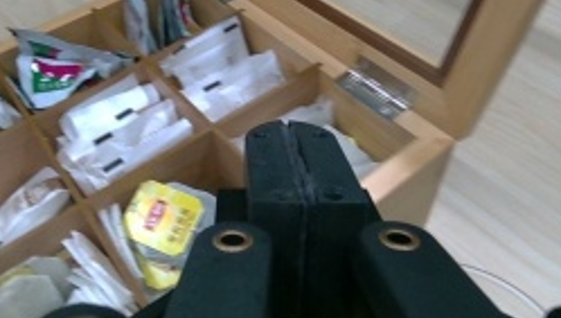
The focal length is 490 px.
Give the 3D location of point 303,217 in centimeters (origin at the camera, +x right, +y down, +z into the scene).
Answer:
(0.3, 0.9, 8.0)

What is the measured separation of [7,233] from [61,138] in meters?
0.060

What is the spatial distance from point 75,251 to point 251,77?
133 millimetres

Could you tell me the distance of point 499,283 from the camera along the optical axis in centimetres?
26.4

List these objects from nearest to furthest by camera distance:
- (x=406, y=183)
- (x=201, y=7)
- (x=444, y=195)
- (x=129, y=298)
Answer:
(x=129, y=298) → (x=406, y=183) → (x=444, y=195) → (x=201, y=7)

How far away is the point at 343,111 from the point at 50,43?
17.2 centimetres

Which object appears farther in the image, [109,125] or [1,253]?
[109,125]

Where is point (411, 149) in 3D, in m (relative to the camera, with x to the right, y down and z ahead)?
(0.058, -0.004, 0.224)

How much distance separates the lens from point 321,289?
0.081 meters

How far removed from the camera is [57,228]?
20.3 cm

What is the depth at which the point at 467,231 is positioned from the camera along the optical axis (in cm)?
28.3

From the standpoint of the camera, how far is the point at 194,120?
244 mm

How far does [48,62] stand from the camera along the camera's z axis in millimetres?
279

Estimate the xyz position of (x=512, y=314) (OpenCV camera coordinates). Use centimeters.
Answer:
(11.3, 7.6, 25.4)

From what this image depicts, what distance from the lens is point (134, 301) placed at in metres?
0.192

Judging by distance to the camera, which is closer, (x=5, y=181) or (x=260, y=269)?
(x=260, y=269)

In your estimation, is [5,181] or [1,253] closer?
[1,253]

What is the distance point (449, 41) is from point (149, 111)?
0.152 meters

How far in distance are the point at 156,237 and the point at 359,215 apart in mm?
154

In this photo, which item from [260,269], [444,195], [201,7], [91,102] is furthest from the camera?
[201,7]

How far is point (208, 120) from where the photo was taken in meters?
0.237

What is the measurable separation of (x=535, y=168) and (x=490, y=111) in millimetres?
50

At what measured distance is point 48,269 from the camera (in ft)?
0.674
